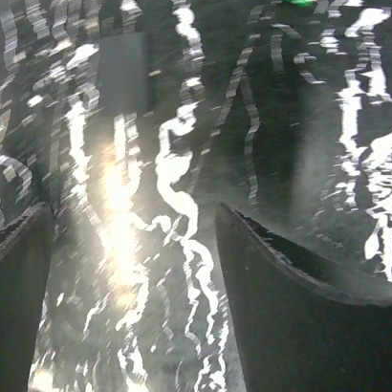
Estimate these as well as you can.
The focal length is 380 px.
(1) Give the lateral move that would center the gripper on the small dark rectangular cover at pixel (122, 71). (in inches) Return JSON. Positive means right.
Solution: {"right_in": -0.4}
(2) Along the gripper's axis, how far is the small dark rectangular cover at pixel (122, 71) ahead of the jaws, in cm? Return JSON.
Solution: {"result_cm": 14.7}
